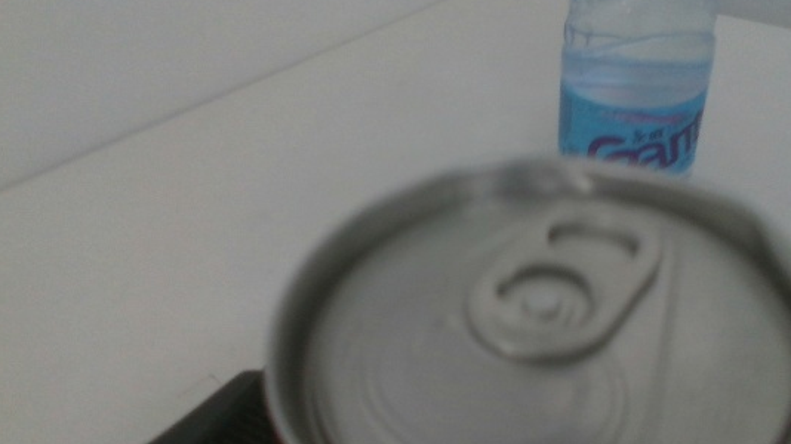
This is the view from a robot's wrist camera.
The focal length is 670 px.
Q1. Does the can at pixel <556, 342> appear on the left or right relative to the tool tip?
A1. Confirmed: right.

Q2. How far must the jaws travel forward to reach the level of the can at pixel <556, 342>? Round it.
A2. 11 centimeters or so.

